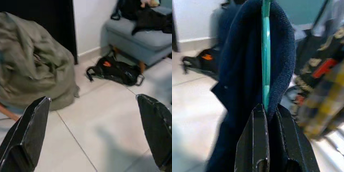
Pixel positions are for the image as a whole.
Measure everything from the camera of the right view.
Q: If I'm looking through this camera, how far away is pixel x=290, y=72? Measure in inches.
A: 3.8 in or so.
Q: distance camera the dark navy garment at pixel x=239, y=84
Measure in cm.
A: 14.6 cm or so.
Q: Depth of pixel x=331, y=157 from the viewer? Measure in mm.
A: I'd estimate 901 mm.
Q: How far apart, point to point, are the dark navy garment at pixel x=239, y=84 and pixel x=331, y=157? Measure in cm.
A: About 95.1 cm.
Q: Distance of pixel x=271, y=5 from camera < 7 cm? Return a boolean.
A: False
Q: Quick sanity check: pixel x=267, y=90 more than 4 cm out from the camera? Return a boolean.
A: True
